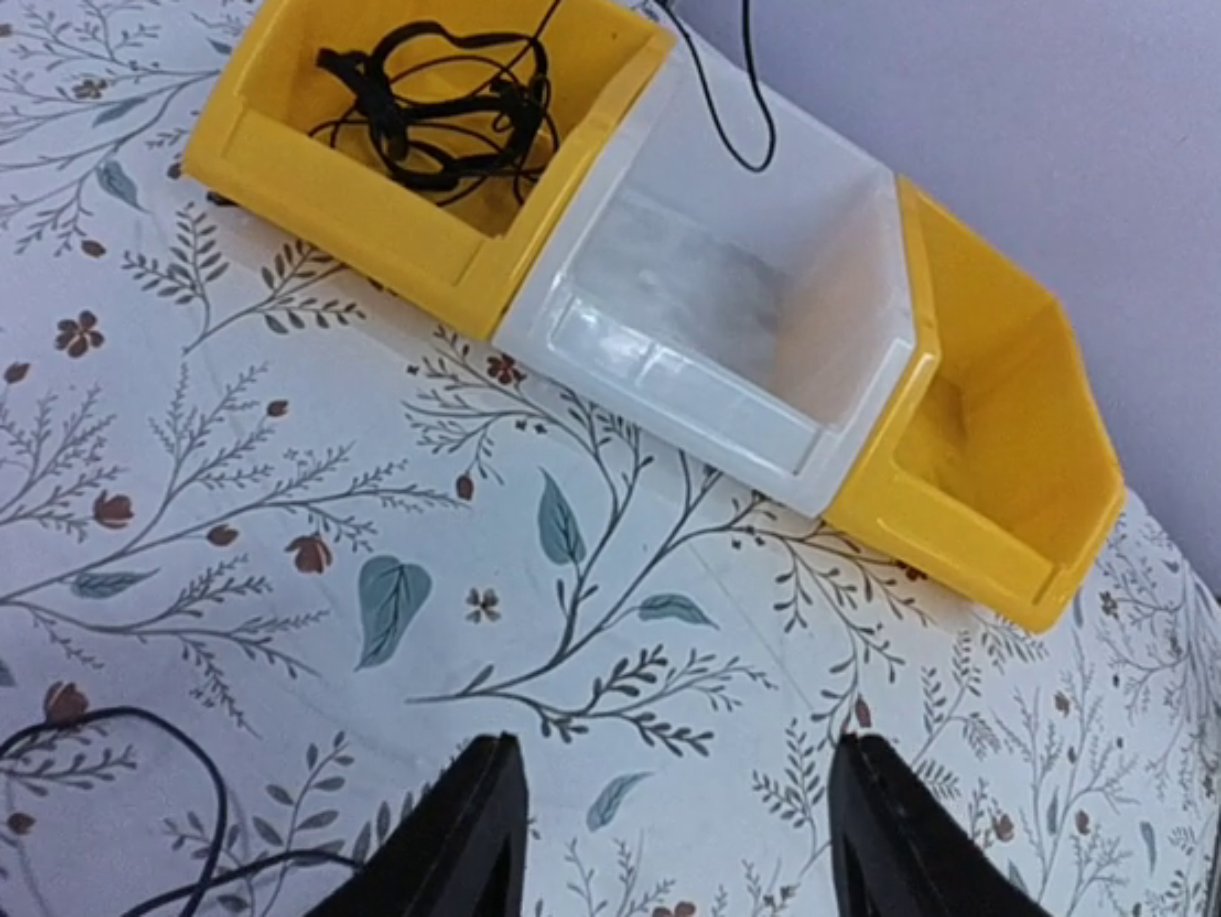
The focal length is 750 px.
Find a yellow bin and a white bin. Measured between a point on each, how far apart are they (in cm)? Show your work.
Yellow bin: pixel (455, 261), depth ≈ 21.6 cm
White bin: pixel (724, 305), depth ≈ 33.8 cm
Gap in the image plane ≈ 8.7 cm
Depth gap = 33.8 − 21.6 = 12.2 cm
Total distance = √(gap in the image plane² + depth gap²) = √(8.7² + 12.2²) = 15.0 cm
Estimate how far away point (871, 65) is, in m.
0.548
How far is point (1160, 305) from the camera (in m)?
0.468
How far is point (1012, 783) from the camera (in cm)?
24.8
